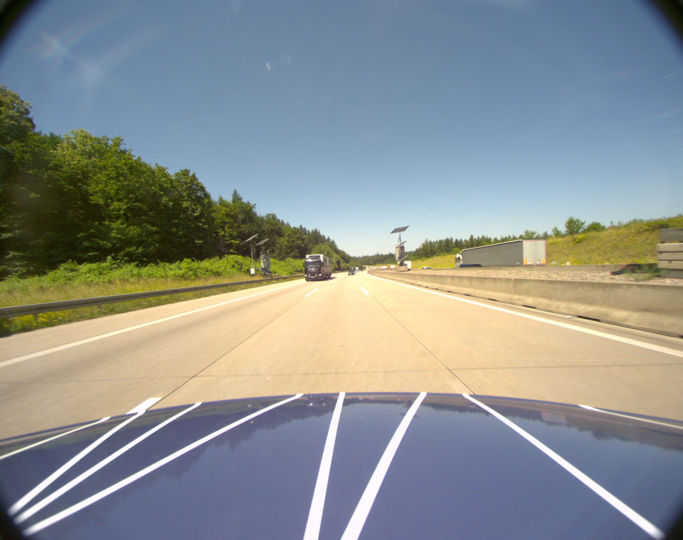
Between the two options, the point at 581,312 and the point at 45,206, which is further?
the point at 45,206

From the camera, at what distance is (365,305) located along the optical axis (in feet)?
36.3

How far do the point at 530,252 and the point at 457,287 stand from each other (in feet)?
58.3

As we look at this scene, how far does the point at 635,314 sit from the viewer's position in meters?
5.44

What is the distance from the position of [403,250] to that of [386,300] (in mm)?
24630

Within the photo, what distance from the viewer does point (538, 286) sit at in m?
8.12

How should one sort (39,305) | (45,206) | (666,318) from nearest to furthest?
(666,318), (39,305), (45,206)

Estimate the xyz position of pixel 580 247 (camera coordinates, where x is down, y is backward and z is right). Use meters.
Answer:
(-3.62, -34.48, 34.20)

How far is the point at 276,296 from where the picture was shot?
15881mm

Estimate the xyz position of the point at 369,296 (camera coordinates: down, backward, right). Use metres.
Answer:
(1.42, -14.41, 1.59)

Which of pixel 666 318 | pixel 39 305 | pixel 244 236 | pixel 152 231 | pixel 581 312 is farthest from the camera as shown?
pixel 244 236

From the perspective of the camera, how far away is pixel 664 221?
1075 inches

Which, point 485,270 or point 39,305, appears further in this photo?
point 485,270

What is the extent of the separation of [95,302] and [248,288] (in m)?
13.7

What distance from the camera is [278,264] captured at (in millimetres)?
55094

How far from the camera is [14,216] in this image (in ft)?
75.7

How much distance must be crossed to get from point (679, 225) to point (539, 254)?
15938 millimetres

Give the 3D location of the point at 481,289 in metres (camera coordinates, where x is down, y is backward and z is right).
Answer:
(0.82, -11.44, 6.60)

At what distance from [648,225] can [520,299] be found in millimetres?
35047

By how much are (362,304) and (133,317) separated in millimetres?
9408

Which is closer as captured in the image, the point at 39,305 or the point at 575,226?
the point at 39,305

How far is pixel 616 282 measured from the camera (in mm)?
7030

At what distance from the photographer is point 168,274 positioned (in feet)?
64.9
